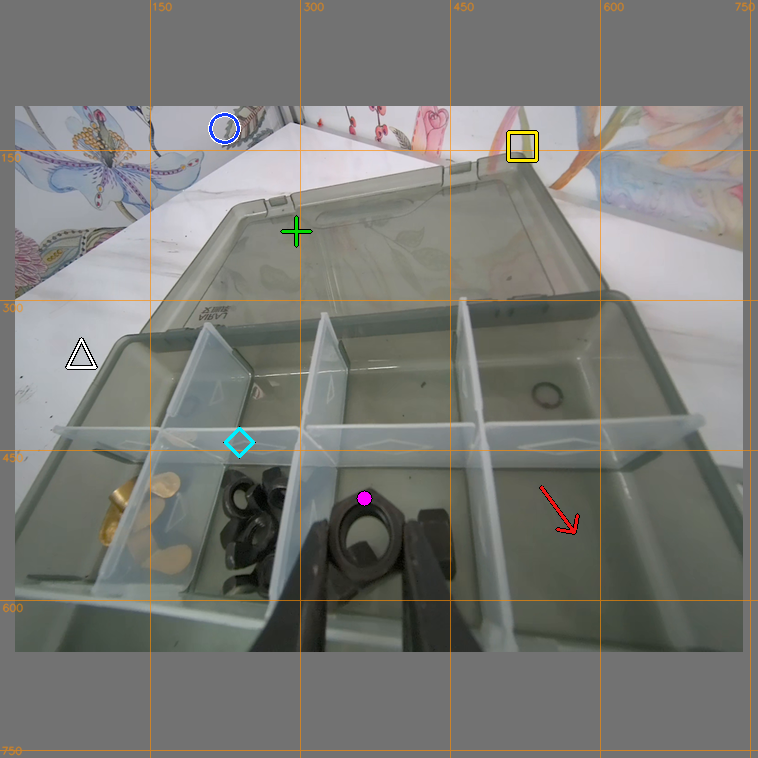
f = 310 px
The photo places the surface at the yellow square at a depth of thirty centimetres.
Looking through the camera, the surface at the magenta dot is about ten centimetres away.
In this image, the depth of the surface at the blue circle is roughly forty-four centimetres.
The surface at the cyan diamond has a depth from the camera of fifteen centimetres.
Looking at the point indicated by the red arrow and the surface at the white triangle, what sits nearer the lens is the point indicated by the red arrow.
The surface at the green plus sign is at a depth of thirty centimetres.
